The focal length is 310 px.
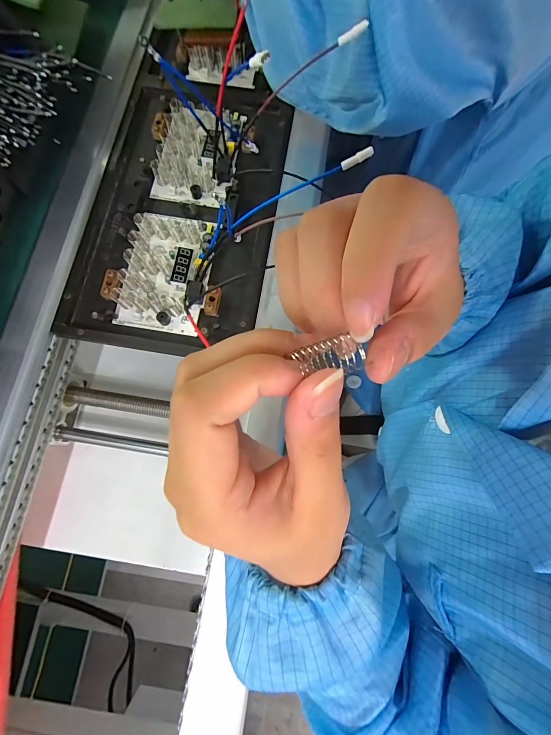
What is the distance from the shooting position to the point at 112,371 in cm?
43.6

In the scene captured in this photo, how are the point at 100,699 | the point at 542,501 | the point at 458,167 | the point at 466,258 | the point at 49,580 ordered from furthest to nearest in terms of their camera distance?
the point at 49,580
the point at 100,699
the point at 458,167
the point at 466,258
the point at 542,501

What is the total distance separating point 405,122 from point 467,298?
0.21m

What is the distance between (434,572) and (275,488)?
0.16m

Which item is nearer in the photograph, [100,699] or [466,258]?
[466,258]

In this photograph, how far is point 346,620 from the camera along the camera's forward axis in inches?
5.95

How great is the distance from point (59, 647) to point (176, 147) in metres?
0.87

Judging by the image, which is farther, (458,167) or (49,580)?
(49,580)

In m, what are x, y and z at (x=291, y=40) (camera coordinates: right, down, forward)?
(0.015, -0.306, 0.294)

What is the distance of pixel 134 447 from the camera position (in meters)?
0.38

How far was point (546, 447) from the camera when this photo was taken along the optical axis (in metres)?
0.17

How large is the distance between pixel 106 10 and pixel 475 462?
2.437 feet

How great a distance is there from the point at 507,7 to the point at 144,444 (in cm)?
53.9

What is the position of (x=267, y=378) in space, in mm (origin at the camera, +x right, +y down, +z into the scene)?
(-2, 3, 92)

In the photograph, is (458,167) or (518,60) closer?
(518,60)

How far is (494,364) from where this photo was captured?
211 millimetres

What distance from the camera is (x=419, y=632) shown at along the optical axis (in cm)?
21.6

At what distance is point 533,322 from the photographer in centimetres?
18.5

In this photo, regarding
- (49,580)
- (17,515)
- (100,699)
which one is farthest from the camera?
(49,580)

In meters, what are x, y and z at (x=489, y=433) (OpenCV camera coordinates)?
(0.119, 0.037, 0.175)

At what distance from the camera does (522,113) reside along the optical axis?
36.5cm

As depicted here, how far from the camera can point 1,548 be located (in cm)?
31.0

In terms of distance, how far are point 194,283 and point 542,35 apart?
0.39 meters
